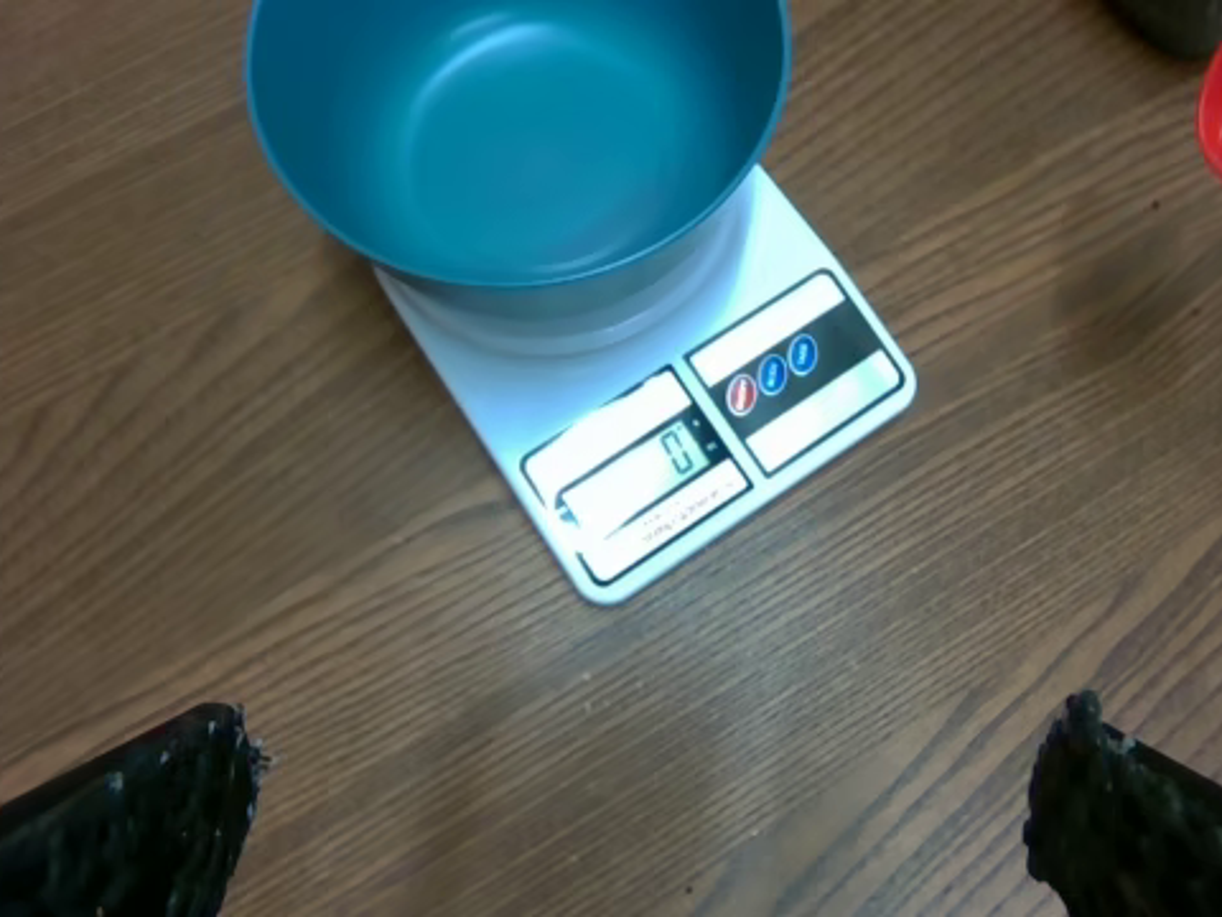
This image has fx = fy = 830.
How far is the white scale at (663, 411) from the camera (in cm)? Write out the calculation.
Actual size ≈ 15.1 cm
Edge pixels: (487, 447), (813, 233)
Size in the image = √((813 − 487)² + (447 − 233)²) = 390 px
Distance from the camera = focal length × actual size ÷ size in the image = 830 × 15.1 ÷ 390 = 32.1 cm
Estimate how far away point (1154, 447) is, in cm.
32.6
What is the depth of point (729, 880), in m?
0.28
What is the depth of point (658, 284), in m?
0.29
